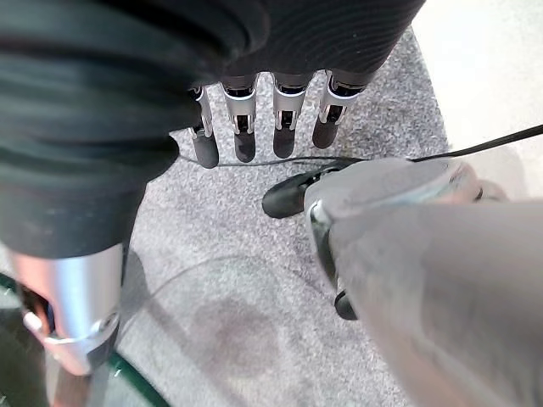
(1) distance from camera to the spot at [176, 72], in mm?
Solution: 44 millimeters.
(2) Determine whether the spot at [270, 173] is positioned farther from the camera than the spot at [410, 183]. Reply YES or NO.
Solution: YES.
(3) The spot at [463, 94] — depth, in mm?
Solution: 475 millimeters.
(4) Estimate depth: the spot at [488, 354]. Use mm.
Solution: 82 millimeters.
(5) The spot at [256, 228] is how far from the camera, in mm?
Solution: 562 millimeters.
(6) The spot at [410, 183] to the spot at [448, 73], how far, in mm?
Solution: 450 millimeters.
